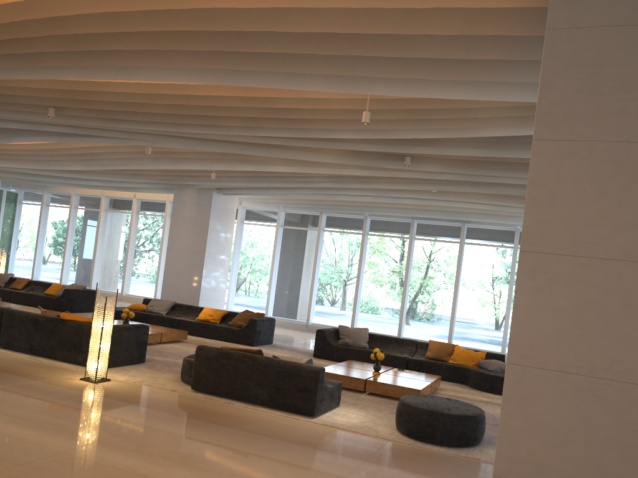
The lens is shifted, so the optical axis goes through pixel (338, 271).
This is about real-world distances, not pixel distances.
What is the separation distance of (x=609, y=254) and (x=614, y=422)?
870mm

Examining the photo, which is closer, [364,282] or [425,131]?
[425,131]

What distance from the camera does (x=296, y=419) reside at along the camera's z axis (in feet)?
20.1

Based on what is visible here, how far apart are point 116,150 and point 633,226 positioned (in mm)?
11247

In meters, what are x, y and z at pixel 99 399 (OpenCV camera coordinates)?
(-2.56, 1.39, 5.93)

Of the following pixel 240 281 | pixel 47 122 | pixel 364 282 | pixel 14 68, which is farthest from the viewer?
pixel 240 281

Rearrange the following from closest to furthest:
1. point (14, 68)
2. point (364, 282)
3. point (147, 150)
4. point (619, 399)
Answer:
point (619, 399) < point (14, 68) < point (147, 150) < point (364, 282)

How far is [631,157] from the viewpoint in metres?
2.89

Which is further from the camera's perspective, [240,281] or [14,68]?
[240,281]

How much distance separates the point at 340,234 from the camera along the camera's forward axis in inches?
637

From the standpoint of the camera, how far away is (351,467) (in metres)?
4.76

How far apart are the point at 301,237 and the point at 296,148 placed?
7764 millimetres

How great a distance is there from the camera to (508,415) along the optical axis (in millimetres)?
3031

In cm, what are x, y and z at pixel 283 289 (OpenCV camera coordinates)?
(-166, 55, 1672)

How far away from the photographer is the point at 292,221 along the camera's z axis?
1675cm

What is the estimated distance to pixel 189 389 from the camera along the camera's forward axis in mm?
6873

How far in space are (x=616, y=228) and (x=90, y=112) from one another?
7847 mm

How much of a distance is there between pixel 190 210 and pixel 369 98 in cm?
932

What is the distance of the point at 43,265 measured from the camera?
2018 centimetres

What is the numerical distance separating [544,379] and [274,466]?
2.50 meters

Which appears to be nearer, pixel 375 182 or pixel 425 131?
pixel 425 131

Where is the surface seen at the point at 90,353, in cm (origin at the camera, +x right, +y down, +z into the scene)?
(-301, 101, 672)

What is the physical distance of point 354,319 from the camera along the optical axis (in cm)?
1564
